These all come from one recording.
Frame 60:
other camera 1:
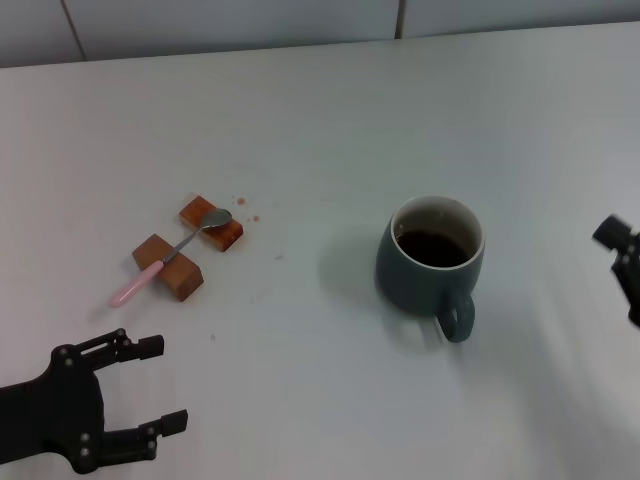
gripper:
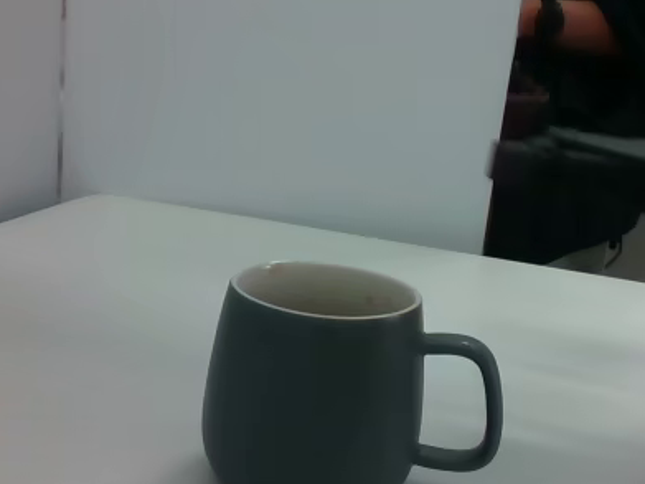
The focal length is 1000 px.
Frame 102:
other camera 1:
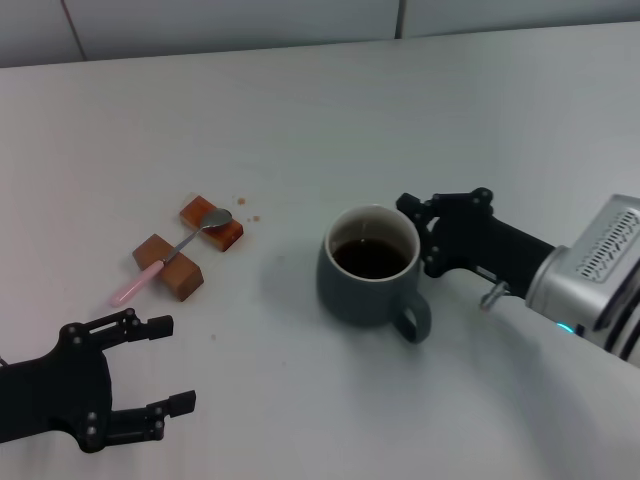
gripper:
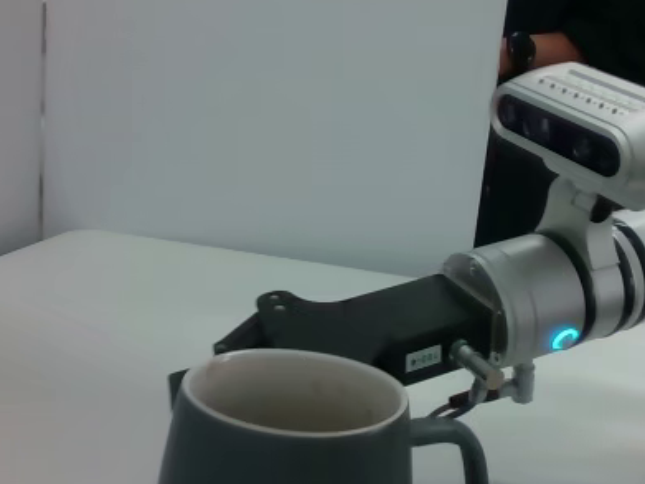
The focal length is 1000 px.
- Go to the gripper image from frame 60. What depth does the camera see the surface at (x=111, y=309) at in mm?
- It's 639 millimetres away.
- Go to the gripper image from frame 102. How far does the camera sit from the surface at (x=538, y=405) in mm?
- I'd estimate 603 millimetres.
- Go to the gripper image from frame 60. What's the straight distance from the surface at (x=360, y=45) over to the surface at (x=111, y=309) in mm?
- The distance is about 353 millimetres.
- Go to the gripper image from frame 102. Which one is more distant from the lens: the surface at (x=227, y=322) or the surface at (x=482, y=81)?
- I'd go with the surface at (x=482, y=81).
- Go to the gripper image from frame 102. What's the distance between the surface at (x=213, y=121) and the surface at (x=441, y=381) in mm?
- Somewhere around 374 millimetres.
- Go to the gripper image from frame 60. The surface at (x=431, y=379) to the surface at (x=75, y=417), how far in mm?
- I get 203 millimetres.
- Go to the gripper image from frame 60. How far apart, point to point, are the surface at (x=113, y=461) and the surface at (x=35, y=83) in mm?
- Roughly 517 millimetres in a straight line.
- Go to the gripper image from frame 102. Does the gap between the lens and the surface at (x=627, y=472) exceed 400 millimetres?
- Yes
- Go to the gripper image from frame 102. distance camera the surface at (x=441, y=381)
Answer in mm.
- The depth is 627 millimetres.
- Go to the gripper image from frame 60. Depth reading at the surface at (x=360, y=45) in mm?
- Close to 867 millimetres.
